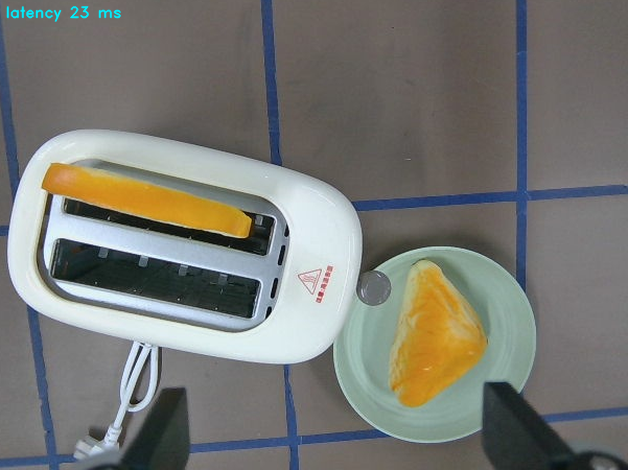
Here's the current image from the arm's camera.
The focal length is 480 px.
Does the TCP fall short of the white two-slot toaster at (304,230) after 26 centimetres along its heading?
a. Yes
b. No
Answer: b. No
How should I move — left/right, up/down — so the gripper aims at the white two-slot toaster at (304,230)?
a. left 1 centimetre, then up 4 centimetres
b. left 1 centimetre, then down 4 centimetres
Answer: a. left 1 centimetre, then up 4 centimetres
